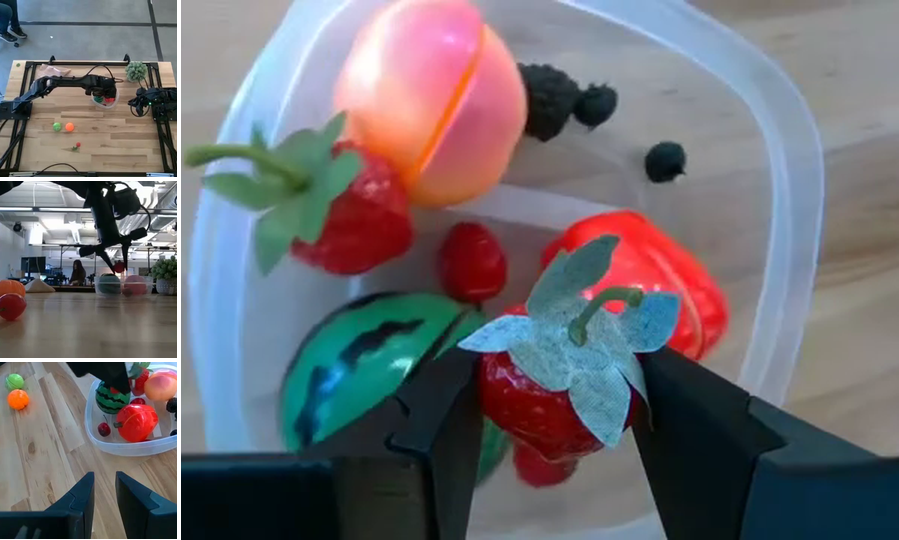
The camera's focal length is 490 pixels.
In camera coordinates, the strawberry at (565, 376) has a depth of 82 mm.
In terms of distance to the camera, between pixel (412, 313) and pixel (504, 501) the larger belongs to pixel (504, 501).
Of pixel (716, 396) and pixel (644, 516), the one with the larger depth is pixel (644, 516).
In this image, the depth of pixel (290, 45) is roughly 148 mm.
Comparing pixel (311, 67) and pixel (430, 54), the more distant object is pixel (311, 67).
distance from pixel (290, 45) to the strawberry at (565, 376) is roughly 138 mm
